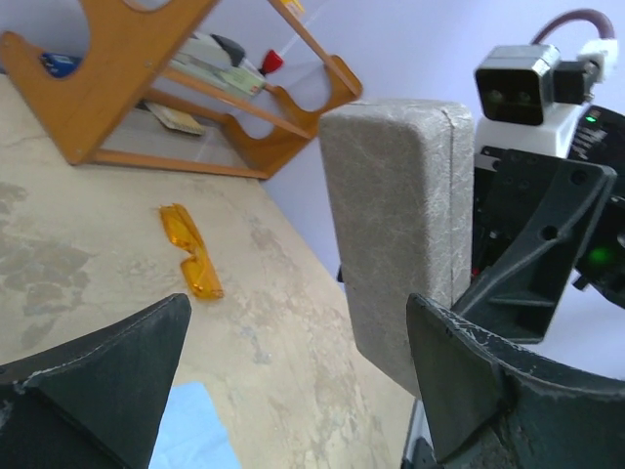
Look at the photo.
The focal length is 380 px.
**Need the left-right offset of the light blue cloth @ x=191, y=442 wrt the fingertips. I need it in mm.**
Approximately 102 mm left.

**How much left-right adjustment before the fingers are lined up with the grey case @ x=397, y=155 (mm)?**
It comes to 39 mm right.

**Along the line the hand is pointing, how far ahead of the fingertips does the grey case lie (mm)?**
39 mm.

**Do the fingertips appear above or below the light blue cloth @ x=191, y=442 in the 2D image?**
The fingertips appear above the light blue cloth @ x=191, y=442 in the 2D image.

